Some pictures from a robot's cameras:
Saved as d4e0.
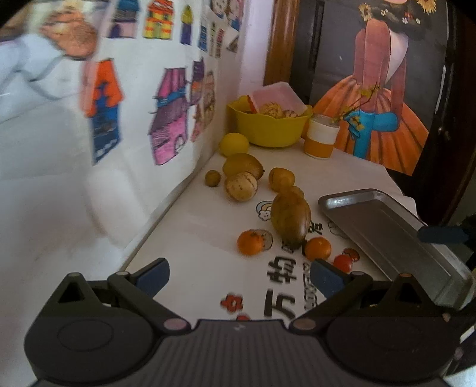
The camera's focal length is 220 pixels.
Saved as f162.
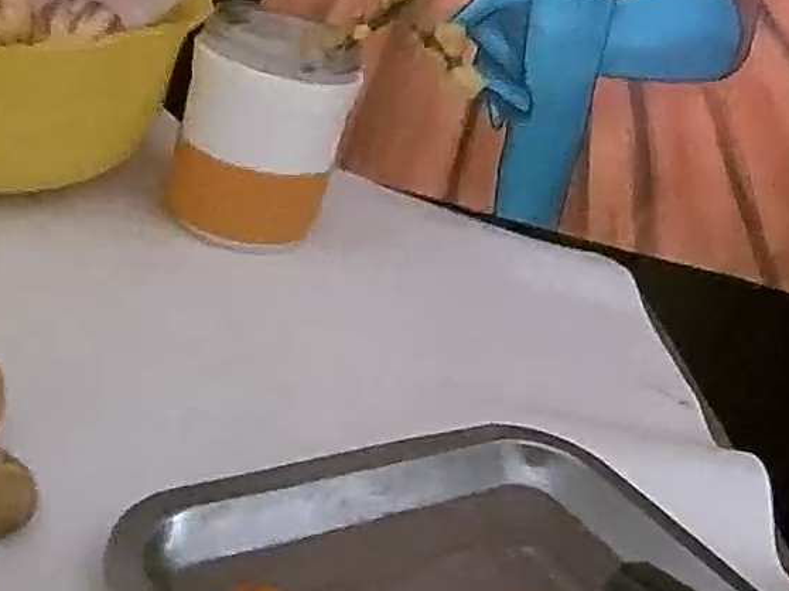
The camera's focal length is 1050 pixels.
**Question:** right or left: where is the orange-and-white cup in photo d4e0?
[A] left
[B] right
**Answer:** [B] right

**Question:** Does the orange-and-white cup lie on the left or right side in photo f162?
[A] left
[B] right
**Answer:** [A] left

